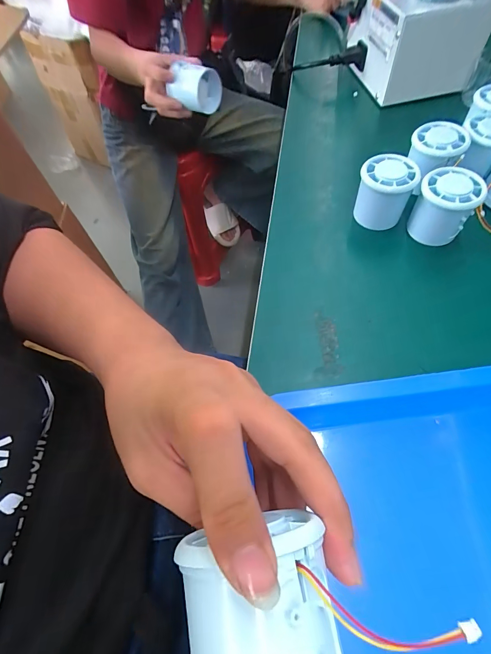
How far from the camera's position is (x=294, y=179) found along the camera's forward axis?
42.1 centimetres

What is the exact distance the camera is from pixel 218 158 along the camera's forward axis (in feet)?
2.95

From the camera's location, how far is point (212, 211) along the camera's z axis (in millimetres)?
1083

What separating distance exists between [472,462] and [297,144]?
1.395 feet

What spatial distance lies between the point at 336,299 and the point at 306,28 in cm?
66.2

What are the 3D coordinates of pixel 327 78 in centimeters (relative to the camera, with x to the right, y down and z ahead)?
(13.6, -41.1, 53.8)

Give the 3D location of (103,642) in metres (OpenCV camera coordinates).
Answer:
(-0.104, 0.231, 0.238)

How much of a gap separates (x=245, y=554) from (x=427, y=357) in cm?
27.7

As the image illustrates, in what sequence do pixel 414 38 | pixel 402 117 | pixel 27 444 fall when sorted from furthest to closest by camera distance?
1. pixel 402 117
2. pixel 414 38
3. pixel 27 444

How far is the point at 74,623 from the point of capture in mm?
228

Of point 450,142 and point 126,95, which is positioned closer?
point 450,142

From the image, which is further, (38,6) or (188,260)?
(38,6)

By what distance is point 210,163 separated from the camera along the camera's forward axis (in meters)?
0.92

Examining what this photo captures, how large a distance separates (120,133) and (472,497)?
0.93 m

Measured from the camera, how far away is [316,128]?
47.9 centimetres

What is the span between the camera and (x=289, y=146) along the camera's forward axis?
0.47m

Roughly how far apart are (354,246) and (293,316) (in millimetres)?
124

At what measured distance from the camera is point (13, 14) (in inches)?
20.72

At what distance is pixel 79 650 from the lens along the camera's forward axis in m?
0.23

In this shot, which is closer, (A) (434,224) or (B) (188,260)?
(A) (434,224)

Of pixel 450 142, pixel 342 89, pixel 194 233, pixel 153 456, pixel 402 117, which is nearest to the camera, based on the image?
pixel 153 456

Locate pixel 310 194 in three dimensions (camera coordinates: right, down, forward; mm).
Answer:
(81, -164, 400)

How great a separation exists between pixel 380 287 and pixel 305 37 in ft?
2.13
